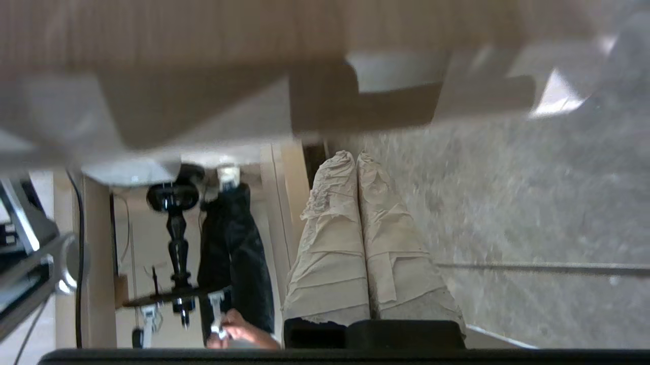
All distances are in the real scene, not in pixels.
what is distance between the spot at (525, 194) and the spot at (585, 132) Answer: Roughly 56 mm.
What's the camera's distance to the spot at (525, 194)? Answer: Roughly 219 mm.
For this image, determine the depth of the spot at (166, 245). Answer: Roughly 1283 mm.
